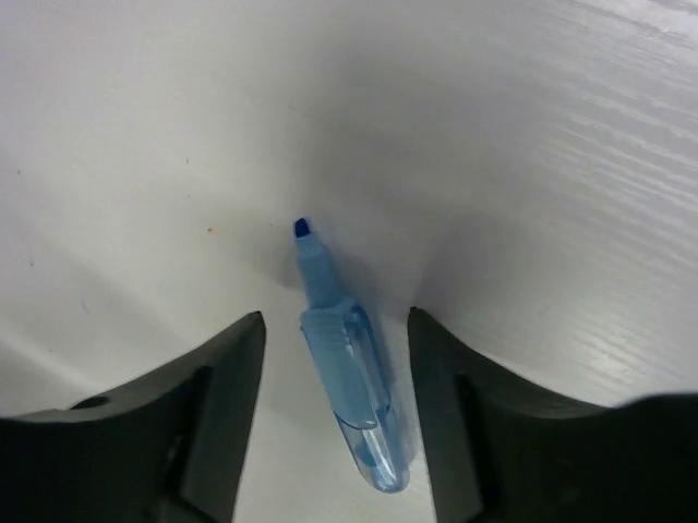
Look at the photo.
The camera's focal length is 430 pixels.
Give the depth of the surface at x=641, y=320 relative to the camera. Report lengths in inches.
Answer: 5.0in
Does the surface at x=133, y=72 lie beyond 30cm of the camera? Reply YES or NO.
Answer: NO
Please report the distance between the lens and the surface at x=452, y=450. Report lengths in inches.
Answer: 3.5in
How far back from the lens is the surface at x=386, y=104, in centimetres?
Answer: 12.8cm
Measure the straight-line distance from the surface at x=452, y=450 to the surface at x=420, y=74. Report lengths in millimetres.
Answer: 99mm
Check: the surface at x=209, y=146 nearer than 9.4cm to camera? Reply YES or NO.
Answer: NO
